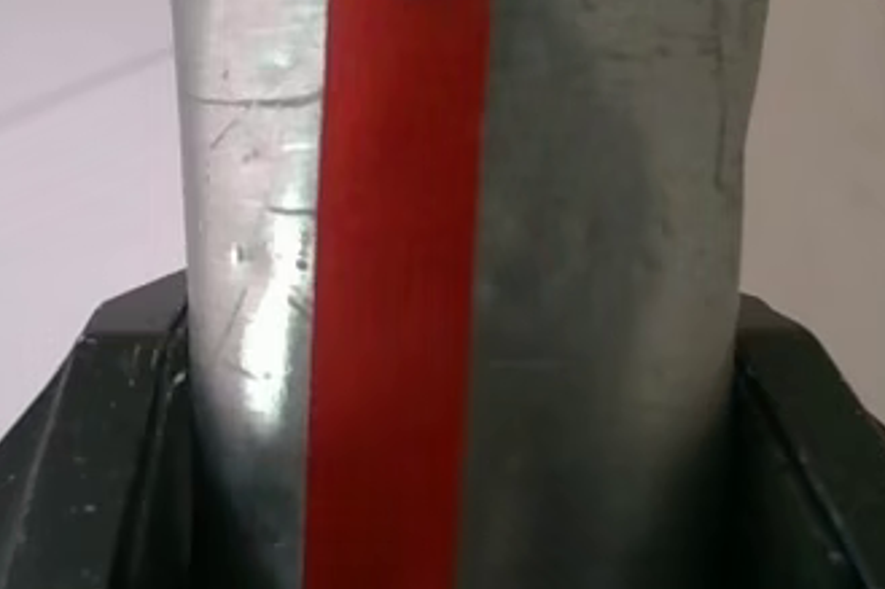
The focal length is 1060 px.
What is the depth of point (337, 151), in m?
0.06
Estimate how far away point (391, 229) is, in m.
0.06
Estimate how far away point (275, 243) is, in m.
0.06
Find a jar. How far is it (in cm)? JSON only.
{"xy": [466, 267], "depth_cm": 6.1}
